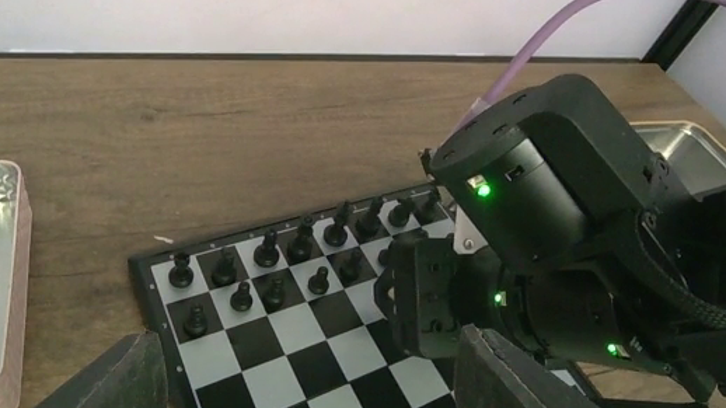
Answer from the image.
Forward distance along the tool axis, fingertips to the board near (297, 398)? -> 0.182 metres.
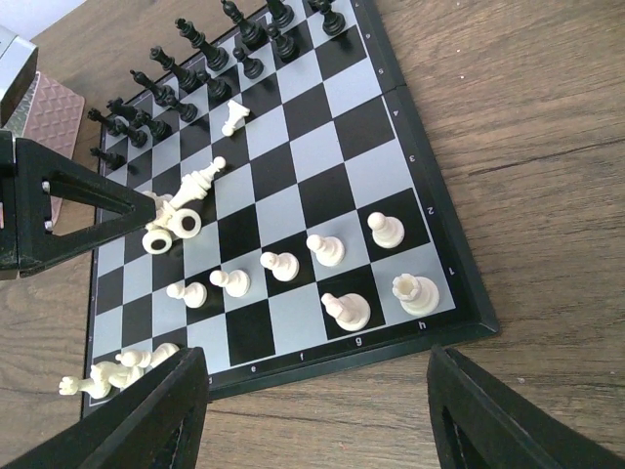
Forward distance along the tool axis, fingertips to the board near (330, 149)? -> 0.156 metres.
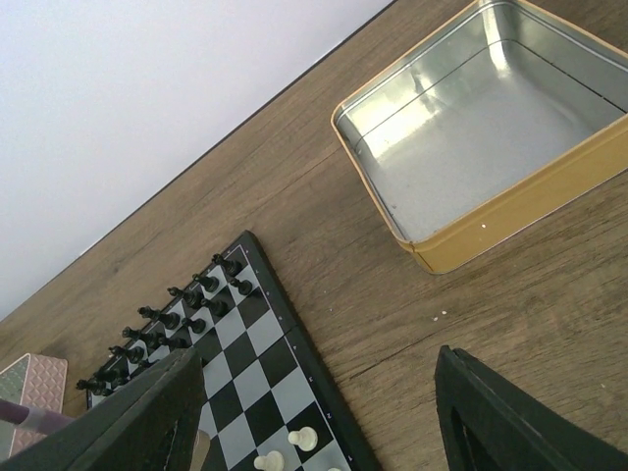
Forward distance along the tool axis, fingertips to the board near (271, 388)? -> 0.163 metres.
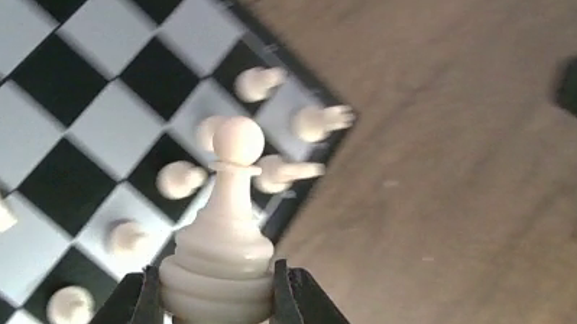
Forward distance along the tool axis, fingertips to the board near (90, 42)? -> 0.164 metres.
